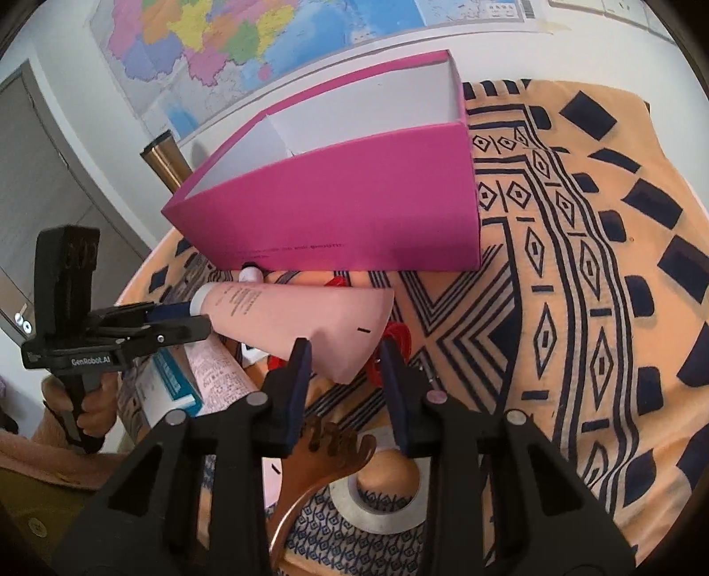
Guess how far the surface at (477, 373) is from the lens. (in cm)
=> 12.9 centimeters
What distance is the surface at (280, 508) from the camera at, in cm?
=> 10.2 centimeters
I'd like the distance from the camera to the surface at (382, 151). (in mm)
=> 121 millimeters
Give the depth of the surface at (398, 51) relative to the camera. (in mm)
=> 270 millimeters
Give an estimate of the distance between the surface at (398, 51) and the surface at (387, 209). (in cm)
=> 29.8 centimeters
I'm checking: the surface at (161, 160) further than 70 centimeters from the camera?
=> no
